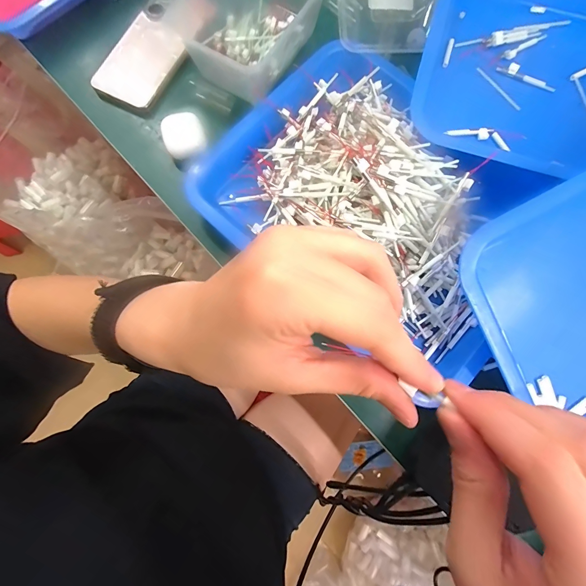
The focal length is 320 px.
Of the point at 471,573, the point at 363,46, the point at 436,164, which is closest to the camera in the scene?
the point at 471,573

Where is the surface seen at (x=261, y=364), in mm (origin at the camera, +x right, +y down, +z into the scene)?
(-12, 28, 126)

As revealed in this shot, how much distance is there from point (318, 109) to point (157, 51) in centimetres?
20.4

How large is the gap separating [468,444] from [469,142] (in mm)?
295

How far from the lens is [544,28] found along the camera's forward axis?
32.5cm

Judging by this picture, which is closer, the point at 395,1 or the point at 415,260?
the point at 415,260

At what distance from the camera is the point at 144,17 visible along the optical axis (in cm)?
38.8

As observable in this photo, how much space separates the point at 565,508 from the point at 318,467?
1.479 feet

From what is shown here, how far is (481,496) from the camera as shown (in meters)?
0.120

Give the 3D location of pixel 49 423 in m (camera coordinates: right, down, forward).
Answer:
(-0.170, 0.091, 0.223)

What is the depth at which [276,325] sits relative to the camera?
108mm

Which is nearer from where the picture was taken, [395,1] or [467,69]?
[467,69]

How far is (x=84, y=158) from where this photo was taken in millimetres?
777

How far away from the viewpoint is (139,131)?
36.6 centimetres

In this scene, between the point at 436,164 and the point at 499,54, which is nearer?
the point at 436,164

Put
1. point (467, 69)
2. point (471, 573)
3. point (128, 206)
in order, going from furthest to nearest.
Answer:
point (128, 206) > point (467, 69) > point (471, 573)

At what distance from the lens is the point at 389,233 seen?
0.908 feet

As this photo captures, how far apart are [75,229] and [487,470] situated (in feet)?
2.689

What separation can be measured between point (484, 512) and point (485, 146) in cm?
31.2

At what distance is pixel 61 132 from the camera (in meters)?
0.763

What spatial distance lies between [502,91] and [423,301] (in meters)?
0.227

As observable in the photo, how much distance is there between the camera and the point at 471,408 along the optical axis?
125 mm

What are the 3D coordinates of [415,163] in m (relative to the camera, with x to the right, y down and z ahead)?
(0.106, -0.112, 0.277)
